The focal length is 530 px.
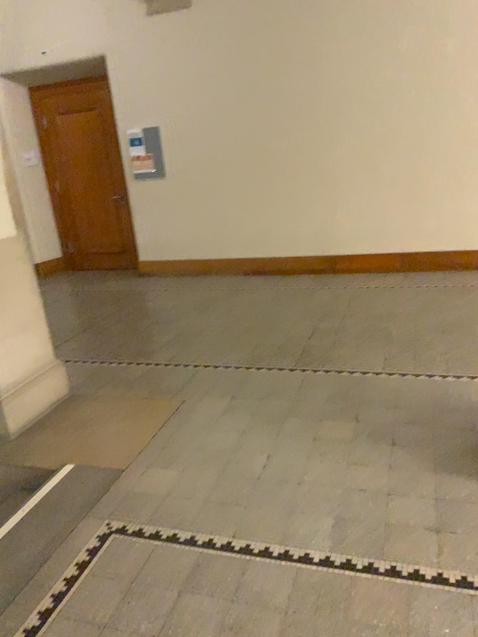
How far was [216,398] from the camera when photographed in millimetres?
3432

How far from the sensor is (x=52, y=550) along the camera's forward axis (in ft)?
7.27

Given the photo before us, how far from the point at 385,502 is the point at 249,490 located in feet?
2.02

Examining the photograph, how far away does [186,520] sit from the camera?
90.7 inches

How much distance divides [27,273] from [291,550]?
2297mm

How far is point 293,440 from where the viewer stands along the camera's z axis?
9.34 feet

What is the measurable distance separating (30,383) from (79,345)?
126 cm

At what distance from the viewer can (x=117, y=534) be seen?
2264 millimetres

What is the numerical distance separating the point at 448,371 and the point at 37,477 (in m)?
2.57

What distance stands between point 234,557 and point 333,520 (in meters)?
0.45

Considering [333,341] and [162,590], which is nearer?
[162,590]

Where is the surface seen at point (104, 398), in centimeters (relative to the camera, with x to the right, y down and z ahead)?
(-91, 59, 360)

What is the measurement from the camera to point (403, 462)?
2.56 metres

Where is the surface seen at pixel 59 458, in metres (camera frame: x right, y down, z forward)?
(-0.98, 0.81, 2.91)

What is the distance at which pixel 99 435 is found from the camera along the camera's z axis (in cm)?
310

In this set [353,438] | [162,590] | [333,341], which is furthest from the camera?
[333,341]

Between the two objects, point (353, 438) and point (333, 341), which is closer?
point (353, 438)

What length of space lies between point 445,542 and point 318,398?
133 centimetres

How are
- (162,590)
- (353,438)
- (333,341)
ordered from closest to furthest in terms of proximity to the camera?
(162,590)
(353,438)
(333,341)

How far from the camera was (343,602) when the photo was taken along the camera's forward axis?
1.83 m

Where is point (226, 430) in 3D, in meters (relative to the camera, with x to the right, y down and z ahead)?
(-0.06, 0.68, 3.02)

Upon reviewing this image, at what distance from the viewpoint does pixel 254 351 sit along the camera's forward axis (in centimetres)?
411
